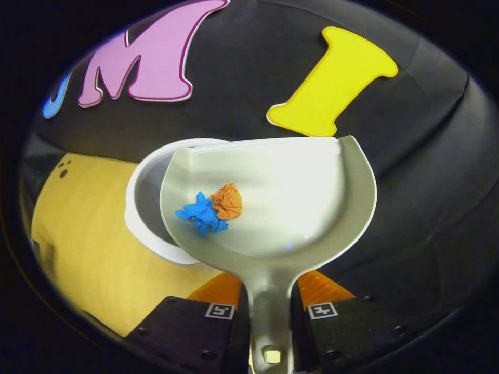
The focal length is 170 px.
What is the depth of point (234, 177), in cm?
17.3
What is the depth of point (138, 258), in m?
0.221
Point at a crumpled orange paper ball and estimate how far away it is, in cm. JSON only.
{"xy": [228, 202], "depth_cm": 15.9}
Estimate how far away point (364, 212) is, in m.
0.117
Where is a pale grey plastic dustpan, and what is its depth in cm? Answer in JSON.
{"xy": [299, 208], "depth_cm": 15.5}
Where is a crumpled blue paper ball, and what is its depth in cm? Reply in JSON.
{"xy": [199, 214], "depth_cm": 15.1}
